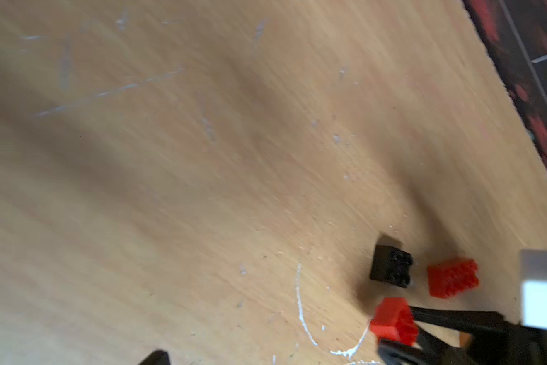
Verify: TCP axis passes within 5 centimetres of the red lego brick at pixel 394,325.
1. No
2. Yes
1
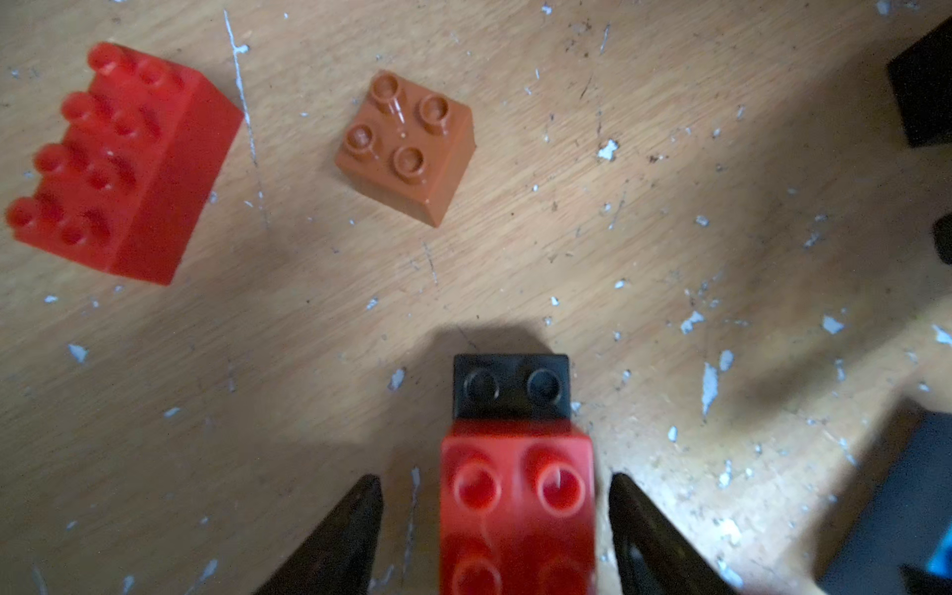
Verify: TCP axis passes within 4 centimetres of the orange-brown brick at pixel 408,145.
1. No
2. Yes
1
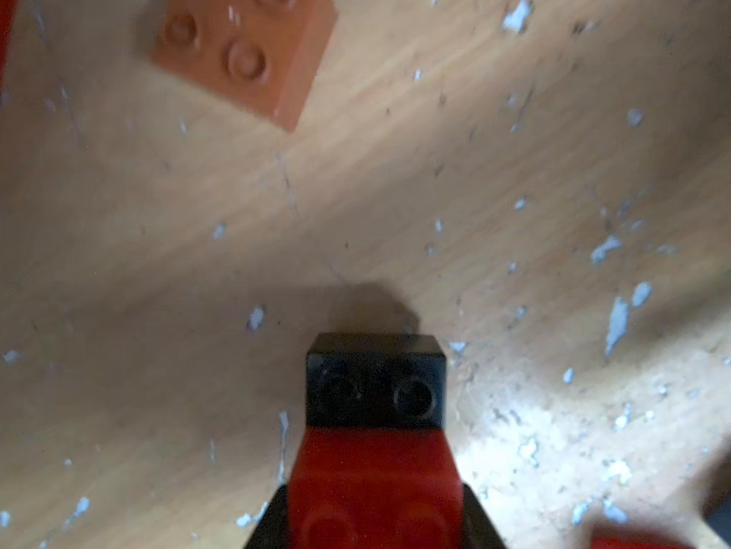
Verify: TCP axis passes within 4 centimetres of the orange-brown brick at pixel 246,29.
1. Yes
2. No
2
